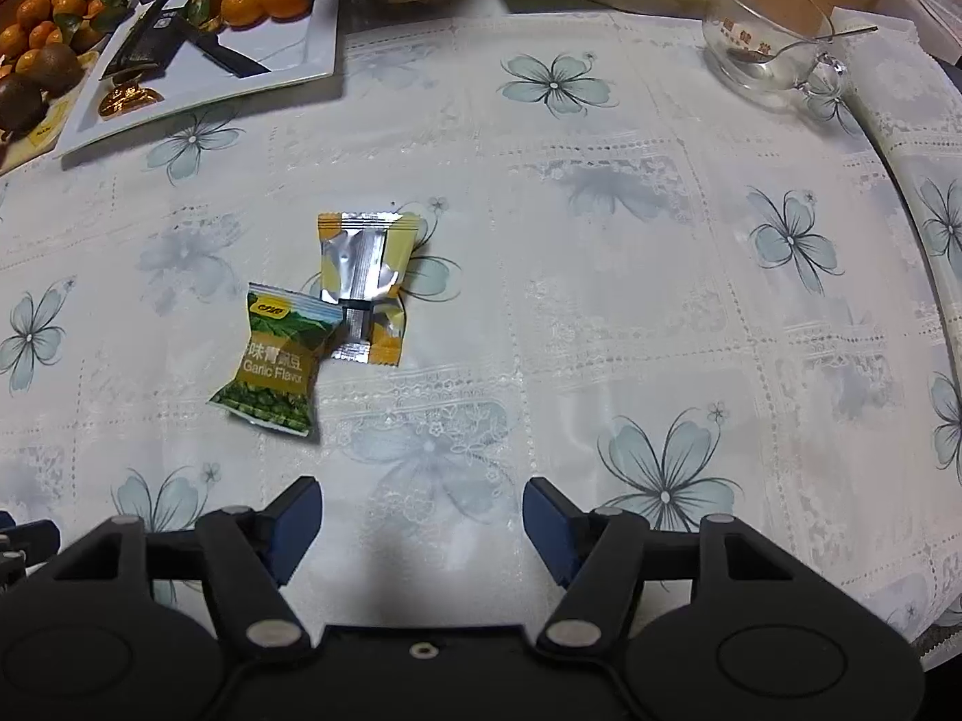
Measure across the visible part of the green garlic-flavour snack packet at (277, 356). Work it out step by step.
Actual size ≈ 6.5 cm
Endpoints: (258, 424), (295, 293)
Size in the image = √((295 − 258)² + (424 − 293)²) = 136 px
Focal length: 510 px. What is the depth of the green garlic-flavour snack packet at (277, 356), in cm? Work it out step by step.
Distance = focal length × actual size / size in the image = 510 × 6.5 / 136 = 24.4 cm
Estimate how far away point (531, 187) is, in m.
0.271
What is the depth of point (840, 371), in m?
0.218
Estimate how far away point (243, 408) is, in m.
0.231
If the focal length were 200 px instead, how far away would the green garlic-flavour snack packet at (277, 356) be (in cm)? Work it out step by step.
Distance = focal length × actual size / size in the image = 200 × 6.5 / 136 = 9.6 cm
